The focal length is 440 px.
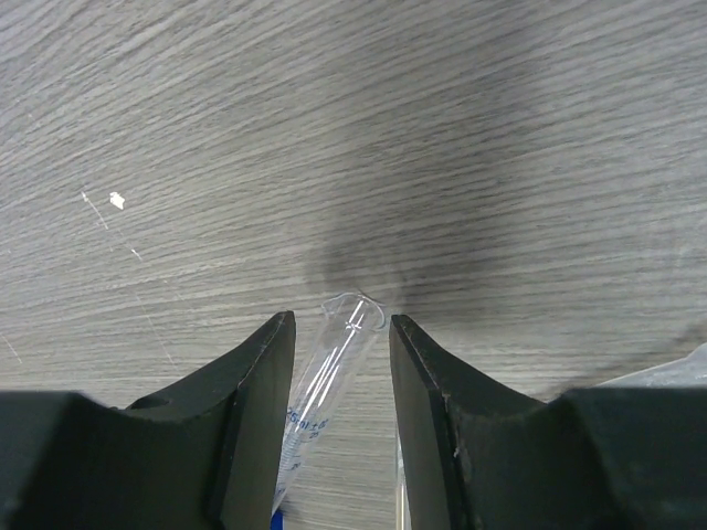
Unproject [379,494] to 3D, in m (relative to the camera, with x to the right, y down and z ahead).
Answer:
(0.015, 0.106, 0.203)

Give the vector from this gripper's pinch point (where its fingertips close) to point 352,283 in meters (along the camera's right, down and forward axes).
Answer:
(0.004, -0.013, 0.007)

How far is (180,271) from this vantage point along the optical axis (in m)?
0.188

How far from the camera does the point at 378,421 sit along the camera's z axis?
0.182 m

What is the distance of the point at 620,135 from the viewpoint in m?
0.106

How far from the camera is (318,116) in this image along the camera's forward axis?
13.4 centimetres

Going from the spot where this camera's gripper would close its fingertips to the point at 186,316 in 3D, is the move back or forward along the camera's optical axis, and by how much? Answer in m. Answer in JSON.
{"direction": "forward", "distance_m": 0.051}

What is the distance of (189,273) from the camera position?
187 mm

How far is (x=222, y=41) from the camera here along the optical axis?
0.444 ft

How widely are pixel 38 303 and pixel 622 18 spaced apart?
0.959 ft

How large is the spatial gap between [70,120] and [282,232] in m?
0.102

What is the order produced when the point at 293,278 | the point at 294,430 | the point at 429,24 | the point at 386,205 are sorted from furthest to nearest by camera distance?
the point at 294,430 > the point at 293,278 > the point at 386,205 > the point at 429,24

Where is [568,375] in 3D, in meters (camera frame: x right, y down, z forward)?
(0.072, 0.034, 0.140)

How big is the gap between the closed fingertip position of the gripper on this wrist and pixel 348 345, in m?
0.023

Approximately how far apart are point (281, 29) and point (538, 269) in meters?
0.104

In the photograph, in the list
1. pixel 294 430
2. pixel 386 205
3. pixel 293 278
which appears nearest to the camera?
pixel 386 205

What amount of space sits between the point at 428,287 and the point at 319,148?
58mm

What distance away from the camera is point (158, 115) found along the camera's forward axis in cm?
15.7

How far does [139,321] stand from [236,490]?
16.7cm

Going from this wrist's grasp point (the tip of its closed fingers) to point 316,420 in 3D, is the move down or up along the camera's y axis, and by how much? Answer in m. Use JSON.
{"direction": "down", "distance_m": 0.050}

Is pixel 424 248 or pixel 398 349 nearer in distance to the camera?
pixel 398 349

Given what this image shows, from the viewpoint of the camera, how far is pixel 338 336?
0.169 metres

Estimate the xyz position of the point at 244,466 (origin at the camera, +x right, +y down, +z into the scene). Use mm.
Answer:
(-18, 35, 78)

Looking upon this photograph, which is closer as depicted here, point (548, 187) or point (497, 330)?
point (548, 187)

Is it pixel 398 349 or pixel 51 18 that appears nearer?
pixel 398 349

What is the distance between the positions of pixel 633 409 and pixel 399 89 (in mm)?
107

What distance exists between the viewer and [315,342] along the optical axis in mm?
176
